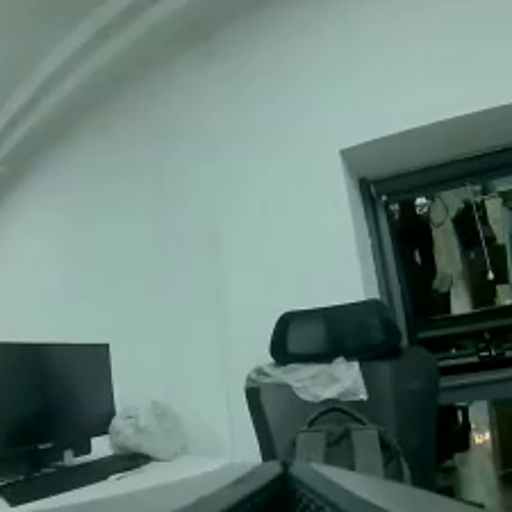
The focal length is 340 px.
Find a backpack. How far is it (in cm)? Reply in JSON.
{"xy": [337, 438], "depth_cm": 74.0}
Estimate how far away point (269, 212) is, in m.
1.212
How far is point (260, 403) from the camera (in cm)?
91.3
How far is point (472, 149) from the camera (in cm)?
111.8
